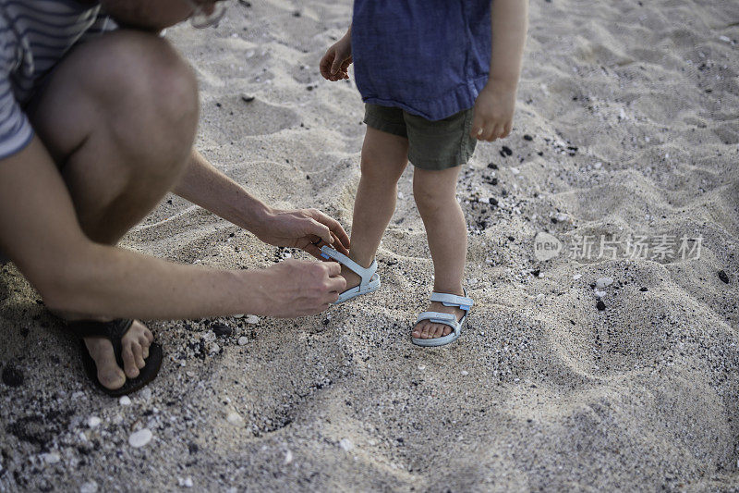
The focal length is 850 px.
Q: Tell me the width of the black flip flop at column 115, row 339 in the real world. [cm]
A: 11.3 cm
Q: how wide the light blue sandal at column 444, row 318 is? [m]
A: 0.075 m
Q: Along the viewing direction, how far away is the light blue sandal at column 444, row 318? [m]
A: 1.463 m
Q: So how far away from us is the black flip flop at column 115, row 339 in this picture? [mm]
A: 1328 mm
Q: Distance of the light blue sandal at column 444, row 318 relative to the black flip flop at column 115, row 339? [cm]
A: 54.5 cm
